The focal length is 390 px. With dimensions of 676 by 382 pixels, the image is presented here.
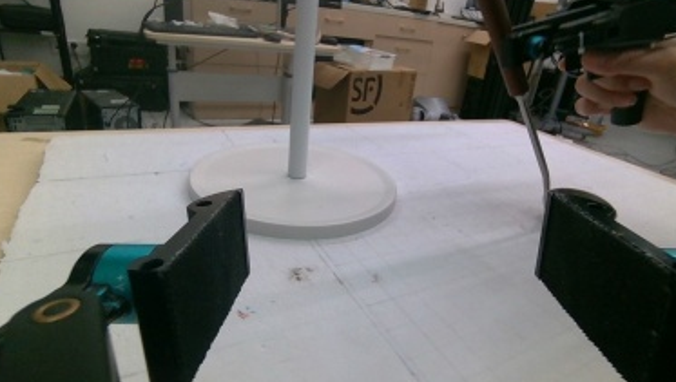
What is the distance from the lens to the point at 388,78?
6.910 ft

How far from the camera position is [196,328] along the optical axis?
0.251 feet

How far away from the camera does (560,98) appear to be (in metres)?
3.490

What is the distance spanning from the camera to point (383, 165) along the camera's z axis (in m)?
0.505

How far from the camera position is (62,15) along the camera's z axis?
261.8 cm

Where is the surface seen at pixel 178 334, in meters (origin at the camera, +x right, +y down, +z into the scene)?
(-0.028, 0.025, 0.070)

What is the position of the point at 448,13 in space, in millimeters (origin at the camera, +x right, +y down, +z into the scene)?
(999, -1604, 3506)

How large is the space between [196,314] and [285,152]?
0.403 m

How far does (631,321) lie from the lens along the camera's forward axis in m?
0.070

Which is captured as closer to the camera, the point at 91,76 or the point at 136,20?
the point at 91,76

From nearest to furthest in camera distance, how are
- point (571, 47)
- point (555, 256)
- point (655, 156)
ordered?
1. point (555, 256)
2. point (571, 47)
3. point (655, 156)

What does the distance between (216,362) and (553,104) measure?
3.920 meters

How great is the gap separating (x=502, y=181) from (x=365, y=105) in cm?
164.5

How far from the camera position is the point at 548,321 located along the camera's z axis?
26.4 centimetres

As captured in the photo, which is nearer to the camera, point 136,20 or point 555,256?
point 555,256

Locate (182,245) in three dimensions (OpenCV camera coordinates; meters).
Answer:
(-0.029, 0.010, 0.074)

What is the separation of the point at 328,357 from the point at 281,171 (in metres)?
0.240

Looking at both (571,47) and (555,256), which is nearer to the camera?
(555,256)

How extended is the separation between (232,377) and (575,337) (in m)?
0.217

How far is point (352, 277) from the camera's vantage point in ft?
0.945

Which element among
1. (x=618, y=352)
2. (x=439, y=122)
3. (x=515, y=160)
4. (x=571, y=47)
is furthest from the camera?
(x=439, y=122)

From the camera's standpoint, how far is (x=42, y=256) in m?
0.278

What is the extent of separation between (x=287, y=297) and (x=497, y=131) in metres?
0.615
